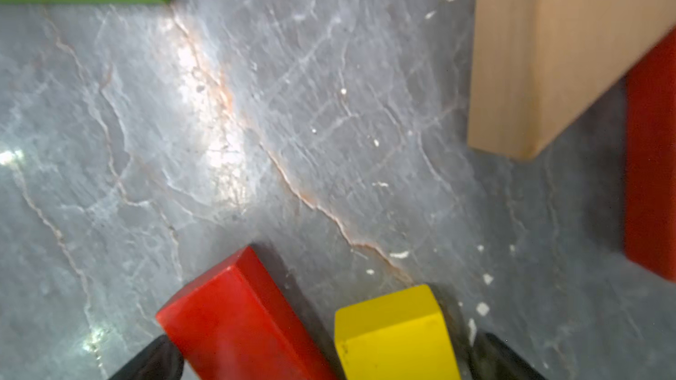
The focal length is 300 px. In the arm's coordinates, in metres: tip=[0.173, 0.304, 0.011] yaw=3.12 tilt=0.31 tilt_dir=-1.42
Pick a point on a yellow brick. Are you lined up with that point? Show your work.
Yellow brick: pixel (404, 365)
Where the gripper would land: (328, 349)
Offset right in the picture ≈ 0.021 m
Offset up in the picture ≈ 0.004 m
Picture right, in the arm's axes = (cos(yaw), sin(yaw)) = (cos(3.12), sin(3.12)) = (-1.000, 0.022)
Picture up, in the arm's axes = (-sin(yaw), cos(yaw)) = (-0.022, -1.000)
Move = offset right * picture right + offset up * picture up = 0.021 * (-1.000, 0.022) + 0.004 * (-0.022, -1.000) = (-0.021, -0.004) m
New position = tip + move = (0.173, 0.304) + (-0.021, -0.004) = (0.152, 0.300) m
Distance to move = sqrt((-0.021)^2 + (-0.004)^2) = 0.021 m
Lined up (within 0.02 m)? 0.021 >= 0.02, so no
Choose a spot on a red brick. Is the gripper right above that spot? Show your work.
Red brick: pixel (254, 347)
Where the gripper would land: (328, 349)
Offset right in the picture ≈ -0.020 m
Offset up in the picture ≈ 0.008 m
Picture right, in the arm's axes = (cos(yaw), sin(yaw)) = (cos(3.12), sin(3.12)) = (-1.000, 0.022)
Picture up, in the arm's axes = (-sin(yaw), cos(yaw)) = (-0.022, -1.000)
Move = offset right * picture right + offset up * picture up = -0.020 * (-1.000, 0.022) + 0.008 * (-0.022, -1.000) = (0.020, -0.008) m
New position = tip + move = (0.173, 0.304) + (0.020, -0.008) = (0.193, 0.296) m
Distance to move = sqrt(0.020^2 + (-0.008)^2) = 0.022 m
Lined up (within 0.02 m)? 0.022 >= 0.02, so no
